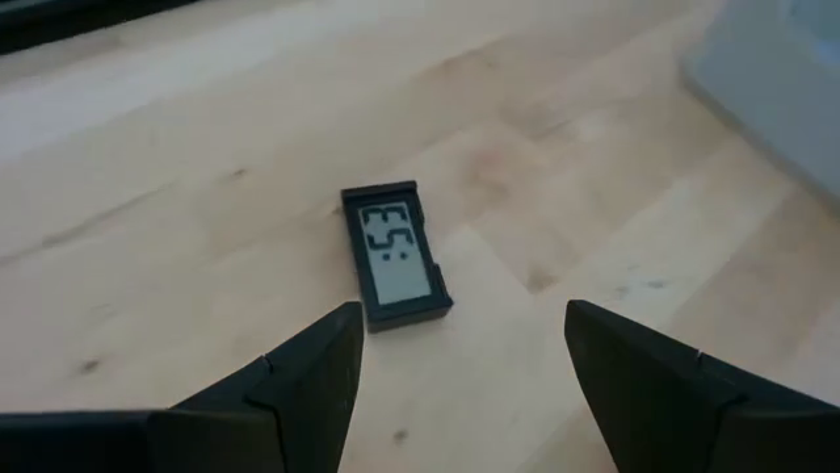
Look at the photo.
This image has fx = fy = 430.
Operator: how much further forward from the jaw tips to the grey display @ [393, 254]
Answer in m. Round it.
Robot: Roughly 0.07m ahead of the tips.
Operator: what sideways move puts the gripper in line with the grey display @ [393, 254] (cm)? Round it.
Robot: For the grey display @ [393, 254]: 2cm left.
